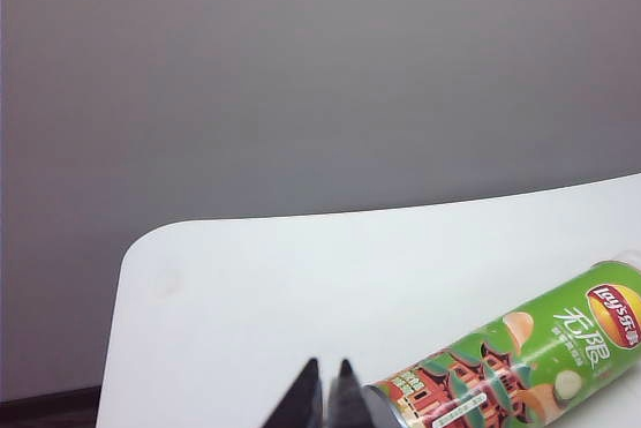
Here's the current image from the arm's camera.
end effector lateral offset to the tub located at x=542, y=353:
right: 9.9 centimeters
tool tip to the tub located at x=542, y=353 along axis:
14.3 centimeters
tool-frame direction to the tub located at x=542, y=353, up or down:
down
